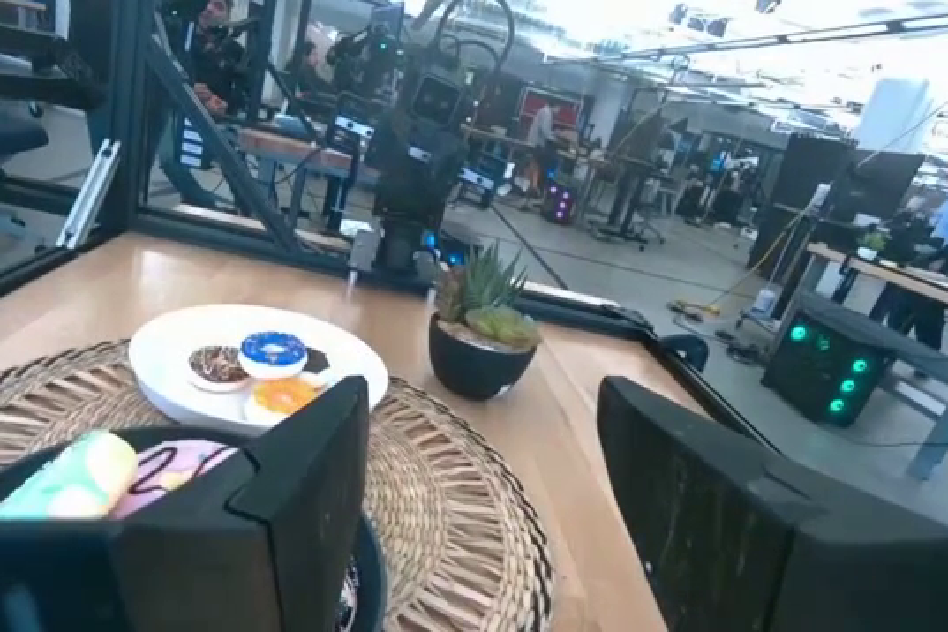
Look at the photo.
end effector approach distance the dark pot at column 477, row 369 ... 14.3 inches
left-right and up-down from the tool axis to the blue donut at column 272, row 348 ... 4.8 inches left / 4.7 inches down
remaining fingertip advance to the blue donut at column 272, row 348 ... 11.5 inches
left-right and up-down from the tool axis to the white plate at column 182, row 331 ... 8.2 inches left / 4.9 inches down
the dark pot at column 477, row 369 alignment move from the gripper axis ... 1.4 inches right / 6.8 inches down
